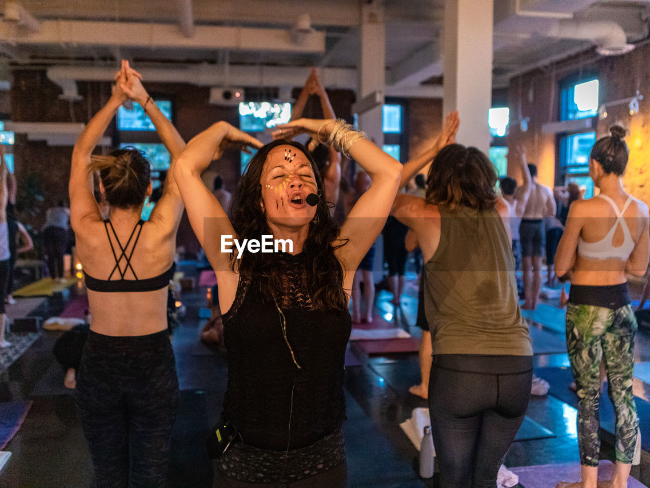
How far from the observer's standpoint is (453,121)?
225 cm

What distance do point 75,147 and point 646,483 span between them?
3.17 meters

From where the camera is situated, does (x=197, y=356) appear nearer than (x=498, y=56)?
Yes

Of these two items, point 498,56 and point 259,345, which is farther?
point 498,56

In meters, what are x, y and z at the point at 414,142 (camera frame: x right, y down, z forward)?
(2.23, -2.52, 12.97)

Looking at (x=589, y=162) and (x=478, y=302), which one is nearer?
(x=478, y=302)

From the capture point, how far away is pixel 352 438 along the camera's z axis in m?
3.26

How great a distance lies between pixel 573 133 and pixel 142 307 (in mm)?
5214

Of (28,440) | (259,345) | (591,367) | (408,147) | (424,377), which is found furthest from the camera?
(408,147)

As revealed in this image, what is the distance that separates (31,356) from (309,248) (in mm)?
4424

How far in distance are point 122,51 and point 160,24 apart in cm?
297

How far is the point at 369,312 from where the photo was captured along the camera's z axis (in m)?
6.06

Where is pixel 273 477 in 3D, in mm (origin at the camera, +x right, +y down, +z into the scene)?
(-130, 588, 1303)

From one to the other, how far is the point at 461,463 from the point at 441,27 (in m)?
7.12

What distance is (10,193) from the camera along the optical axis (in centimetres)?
390

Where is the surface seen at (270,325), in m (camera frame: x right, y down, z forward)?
(-0.14, 0.20, 1.30)

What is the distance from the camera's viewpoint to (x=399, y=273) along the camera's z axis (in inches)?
268

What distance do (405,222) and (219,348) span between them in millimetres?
3543

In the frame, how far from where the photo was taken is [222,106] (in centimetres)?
1175

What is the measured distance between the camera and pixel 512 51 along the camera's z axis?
771 cm

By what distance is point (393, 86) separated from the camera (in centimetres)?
1090

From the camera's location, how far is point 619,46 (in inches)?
139

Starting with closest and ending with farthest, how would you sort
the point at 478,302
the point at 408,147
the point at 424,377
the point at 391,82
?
the point at 478,302, the point at 424,377, the point at 391,82, the point at 408,147
